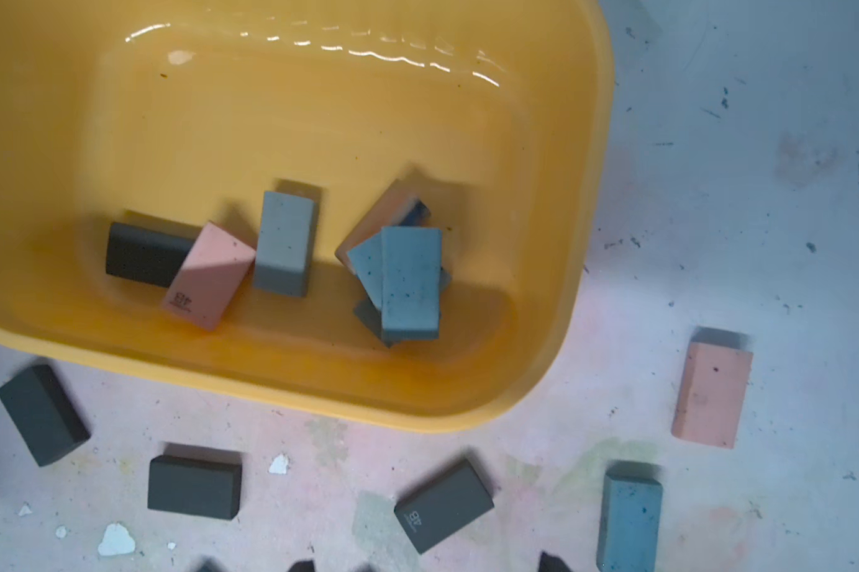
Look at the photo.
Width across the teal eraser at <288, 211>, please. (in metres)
0.026 metres

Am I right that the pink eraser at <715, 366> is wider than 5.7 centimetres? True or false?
false

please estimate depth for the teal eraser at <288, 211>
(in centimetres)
19.9 centimetres

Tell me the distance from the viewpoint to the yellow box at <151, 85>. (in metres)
0.211 metres

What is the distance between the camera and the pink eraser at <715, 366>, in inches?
7.8 inches

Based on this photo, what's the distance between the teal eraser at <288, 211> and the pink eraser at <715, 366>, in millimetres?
213 millimetres

